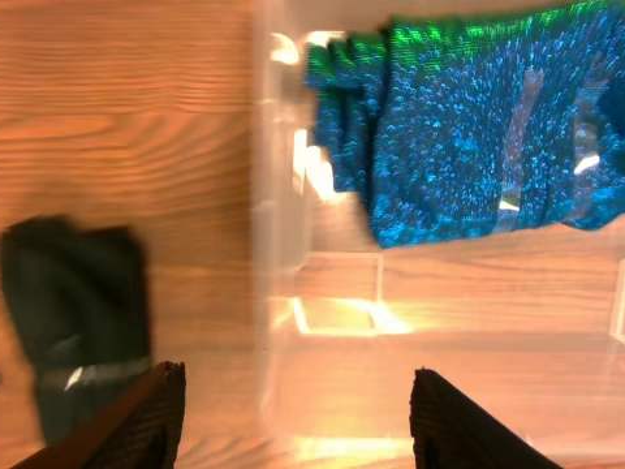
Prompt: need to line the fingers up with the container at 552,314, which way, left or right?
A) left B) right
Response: B)

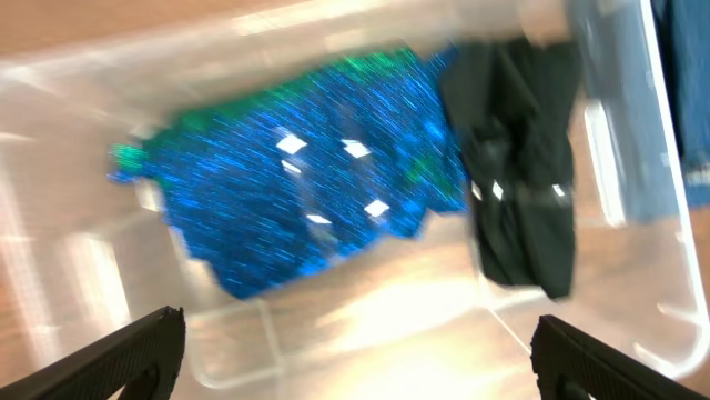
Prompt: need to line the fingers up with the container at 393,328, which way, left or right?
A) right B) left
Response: A)

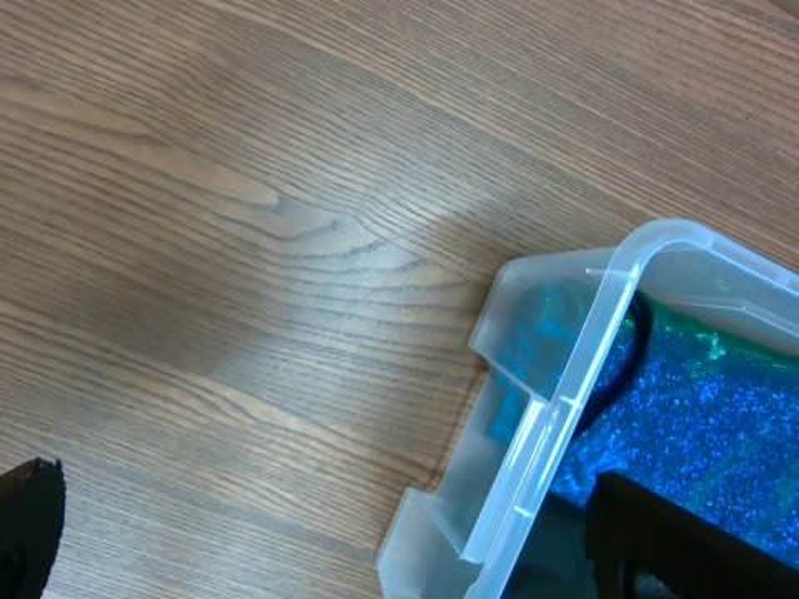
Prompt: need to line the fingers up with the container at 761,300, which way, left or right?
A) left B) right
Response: B)

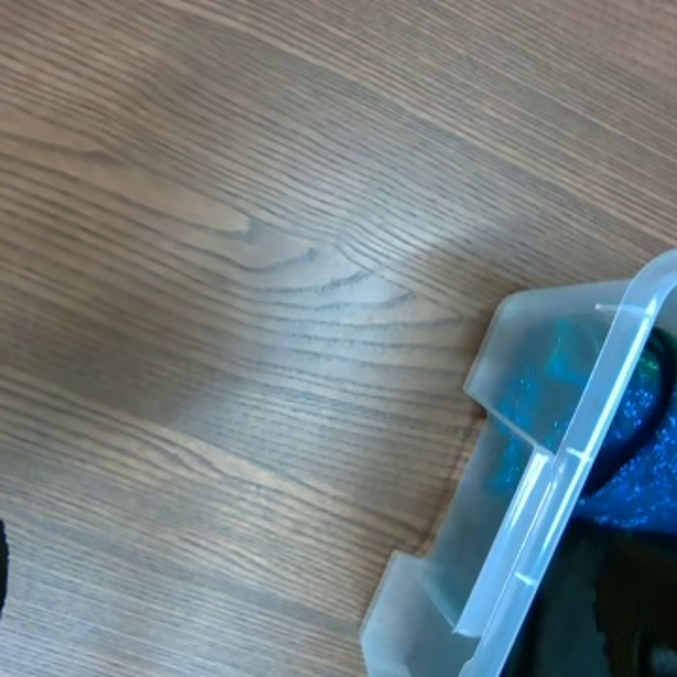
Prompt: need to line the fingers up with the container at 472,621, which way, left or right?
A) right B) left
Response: A)

